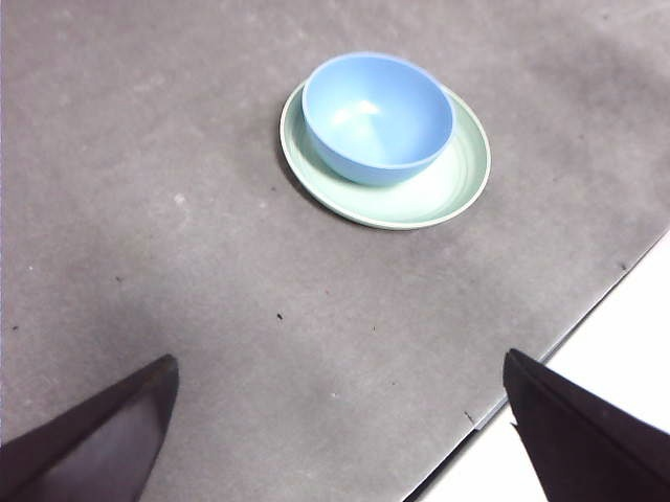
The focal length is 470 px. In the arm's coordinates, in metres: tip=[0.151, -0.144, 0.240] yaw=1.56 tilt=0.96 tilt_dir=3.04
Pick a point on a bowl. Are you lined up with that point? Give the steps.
Bowl: at (377, 116)
Spot straight below the gripper: (302, 490)
Gap right in the image ≈ 0.059 m
Gap up in the image ≈ 0.330 m
Image right, in the arm's axes = (cos(yaw), sin(yaw)) = (cos(1.56), sin(1.56)) = (0.011, 1.000)
Image up, in the arm's axes = (-sin(yaw), cos(yaw)) = (-1.000, 0.011)
Move = gap right · image right + gap up · image up = 0.059 · (0.011, 1.000) + 0.330 · (-1.000, 0.011) = (-0.329, 0.063) m
Target = tip + move = (0.151, -0.144) + (-0.329, 0.063) = (-0.178, -0.081) m
Length of the move = √((-0.329)² + 0.063²) = 0.335 m
Lined up (within 0.02 m)? 0.335 ≥ 0.02, so no
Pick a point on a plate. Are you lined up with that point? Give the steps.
Plate: at (445, 183)
Spot straight below the gripper: (302, 490)
Gap right in the image ≈ 0.128 m
Gap up in the image ≈ 0.268 m
Image right, in the arm's axes = (cos(yaw), sin(yaw)) = (cos(1.56), sin(1.56)) = (0.011, 1.000)
Image up, in the arm's axes = (-sin(yaw), cos(yaw)) = (-1.000, 0.011)
Move = gap right · image right + gap up · image up = 0.128 · (0.011, 1.000) + 0.268 · (-1.000, 0.011) = (-0.267, 0.131) m
Target = tip + move = (0.151, -0.144) + (-0.267, 0.131) = (-0.116, -0.013) m
Length of the move = √((-0.267)² + 0.131²) = 0.297 m
Lined up (within 0.02 m)? 0.297 ≥ 0.02, so no
